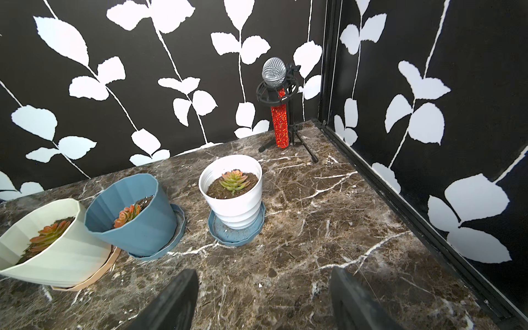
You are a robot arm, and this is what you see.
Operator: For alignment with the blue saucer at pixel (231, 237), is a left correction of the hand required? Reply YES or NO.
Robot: YES
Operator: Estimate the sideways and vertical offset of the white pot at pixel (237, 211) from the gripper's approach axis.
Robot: 4.8 cm left; 13.8 cm down
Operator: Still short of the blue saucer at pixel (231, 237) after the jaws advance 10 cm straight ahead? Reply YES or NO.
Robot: YES
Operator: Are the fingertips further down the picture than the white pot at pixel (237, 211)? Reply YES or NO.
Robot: YES
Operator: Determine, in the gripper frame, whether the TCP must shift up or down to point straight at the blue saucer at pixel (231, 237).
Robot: down
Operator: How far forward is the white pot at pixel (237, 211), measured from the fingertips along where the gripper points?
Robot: 22.2 cm
